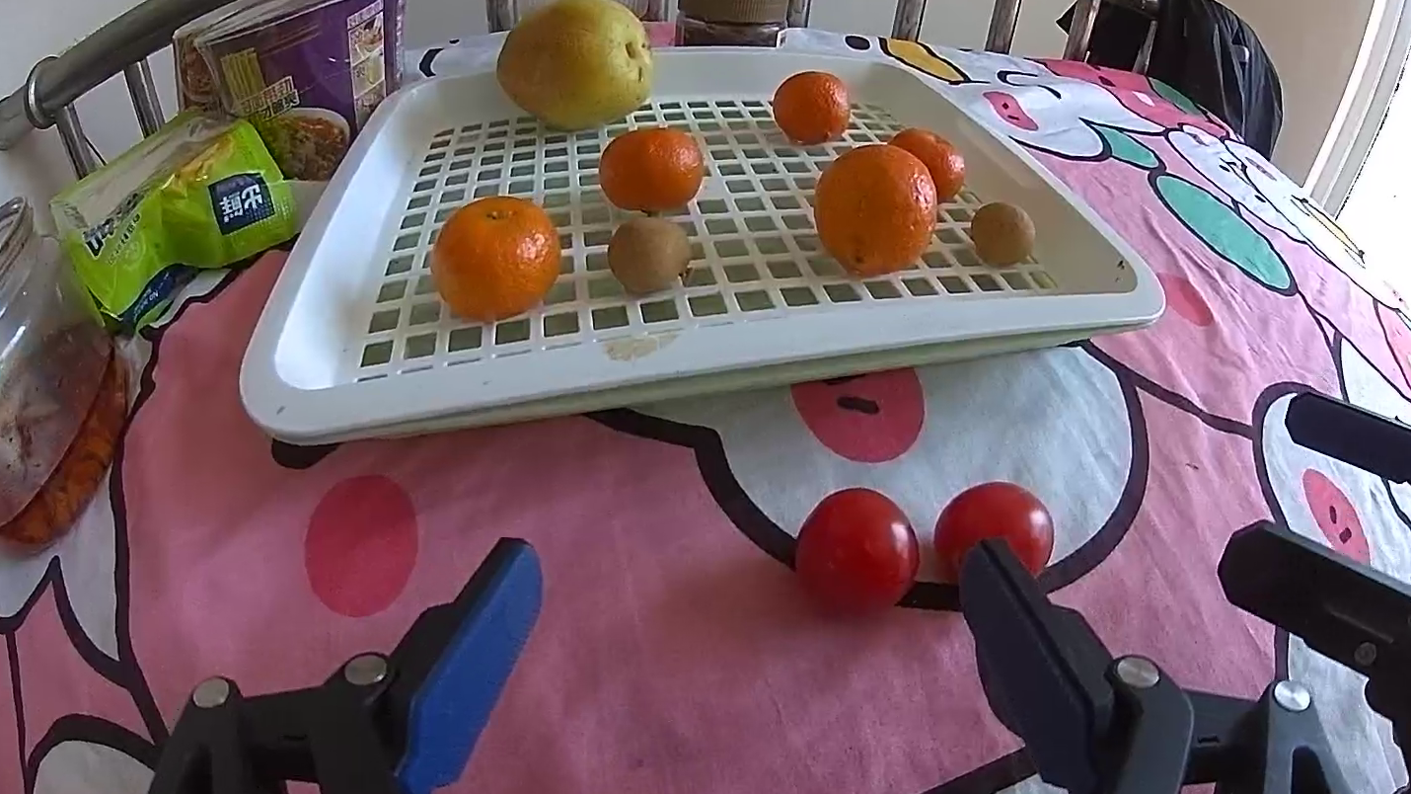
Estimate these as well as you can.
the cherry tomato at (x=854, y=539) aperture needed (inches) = 1
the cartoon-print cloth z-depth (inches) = 4
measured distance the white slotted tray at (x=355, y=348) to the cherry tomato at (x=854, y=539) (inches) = 6
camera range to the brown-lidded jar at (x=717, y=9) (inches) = 12
